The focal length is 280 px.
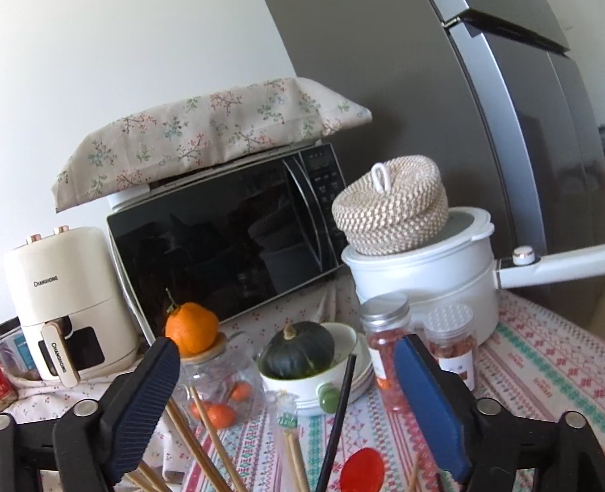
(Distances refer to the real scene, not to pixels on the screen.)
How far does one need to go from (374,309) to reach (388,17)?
0.600 metres

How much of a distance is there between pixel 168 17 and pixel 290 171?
2.419 ft

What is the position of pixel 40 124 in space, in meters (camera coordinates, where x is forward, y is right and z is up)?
(0.673, -0.743, 0.351)

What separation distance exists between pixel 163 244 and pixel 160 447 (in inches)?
14.78

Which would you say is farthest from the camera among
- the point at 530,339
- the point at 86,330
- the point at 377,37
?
the point at 377,37

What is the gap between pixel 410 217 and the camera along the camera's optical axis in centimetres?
37.4

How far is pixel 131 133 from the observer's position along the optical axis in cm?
45.9

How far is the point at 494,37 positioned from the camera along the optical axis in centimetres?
43.7

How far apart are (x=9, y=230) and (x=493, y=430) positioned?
1.034 meters

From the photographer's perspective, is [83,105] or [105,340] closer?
[105,340]

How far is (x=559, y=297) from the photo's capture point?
51.6 cm

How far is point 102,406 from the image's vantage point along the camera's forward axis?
0.221 feet

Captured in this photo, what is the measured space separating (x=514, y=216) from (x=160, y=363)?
618 mm

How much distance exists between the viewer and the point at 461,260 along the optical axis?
0.376m

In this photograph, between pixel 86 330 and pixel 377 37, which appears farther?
pixel 377 37

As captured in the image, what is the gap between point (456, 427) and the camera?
0.064m

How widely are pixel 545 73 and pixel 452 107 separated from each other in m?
0.354

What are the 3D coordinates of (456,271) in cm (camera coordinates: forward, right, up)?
(37.8, 19.2, -3.2)

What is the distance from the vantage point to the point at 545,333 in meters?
0.371

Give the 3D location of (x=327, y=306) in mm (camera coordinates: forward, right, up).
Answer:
(671, 51, -124)

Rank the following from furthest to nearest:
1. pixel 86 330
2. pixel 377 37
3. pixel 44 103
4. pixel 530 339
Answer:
pixel 44 103, pixel 377 37, pixel 86 330, pixel 530 339

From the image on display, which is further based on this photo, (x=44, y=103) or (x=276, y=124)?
(x=44, y=103)

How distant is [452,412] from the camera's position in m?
0.068
